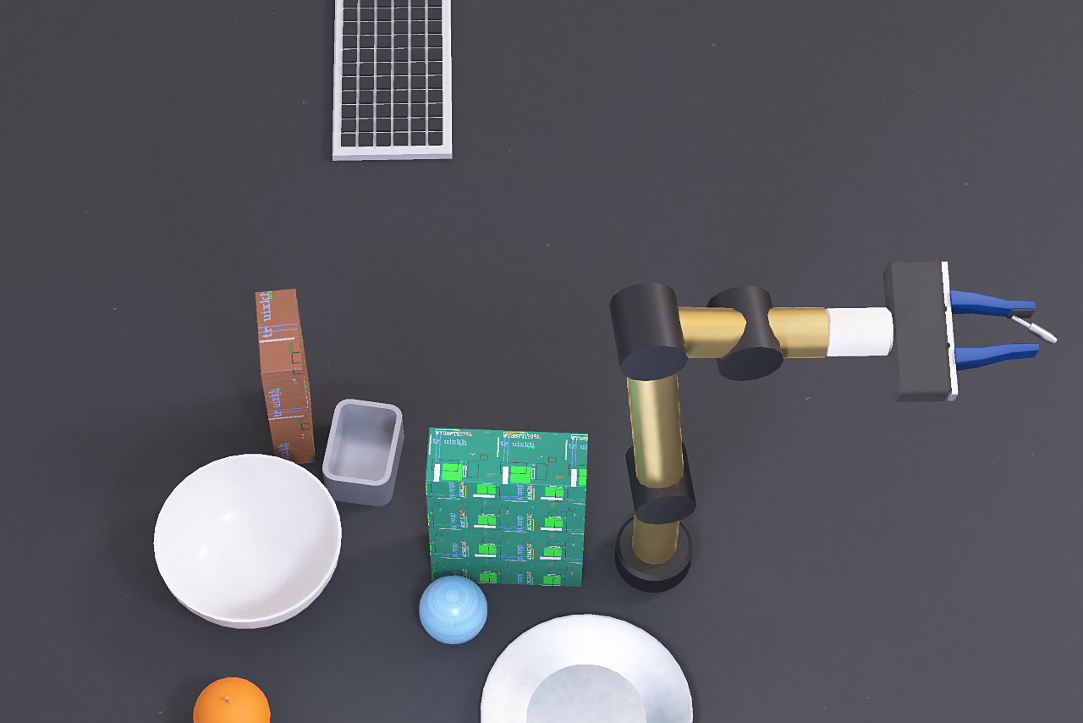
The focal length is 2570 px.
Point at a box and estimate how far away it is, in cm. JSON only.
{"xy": [285, 375], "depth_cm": 246.1}
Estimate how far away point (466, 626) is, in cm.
247.3
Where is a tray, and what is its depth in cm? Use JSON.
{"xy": [363, 452], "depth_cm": 262.2}
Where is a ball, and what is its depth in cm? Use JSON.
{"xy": [453, 609], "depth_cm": 246.7}
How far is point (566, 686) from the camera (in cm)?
249.3
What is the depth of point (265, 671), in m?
2.502
